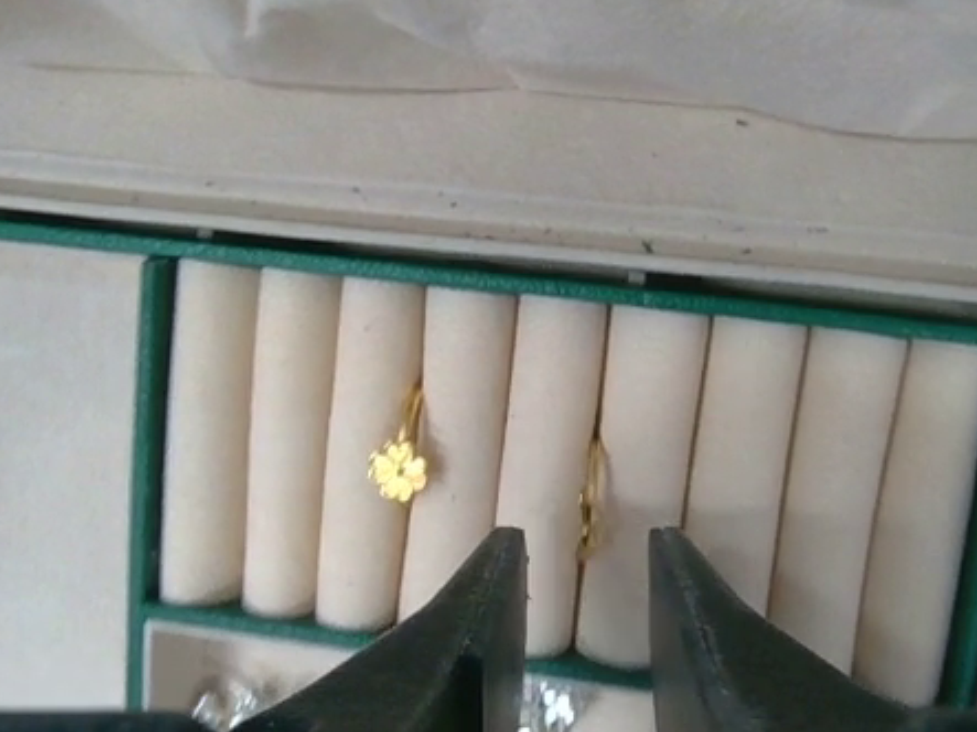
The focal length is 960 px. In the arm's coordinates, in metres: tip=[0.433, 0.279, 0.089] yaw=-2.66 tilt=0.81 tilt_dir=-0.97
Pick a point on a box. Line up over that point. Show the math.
Box: at (3, 199)
Where the gripper would land: (597, 527)
Error right in the picture ~ -0.100 m
Error up in the picture ~ 0.055 m
Picture right, in the arm's axes = (cos(yaw), sin(yaw)) = (cos(-2.66), sin(-2.66)) = (-0.886, -0.463)
Picture up, in the arm's axes = (-sin(yaw), cos(yaw)) = (0.463, -0.886)
Move = error right * picture right + error up * picture up = -0.100 * (-0.886, -0.463) + 0.055 * (0.463, -0.886) = (0.114, -0.002) m
Goal = tip + move = (0.433, 0.279) + (0.114, -0.002) = (0.547, 0.277) m
Distance to move = sqrt(0.114**2 + (-0.002)**2) = 0.114 m
Lined up to begin with (within 0.02 m)? 0.114 >= 0.02, so no
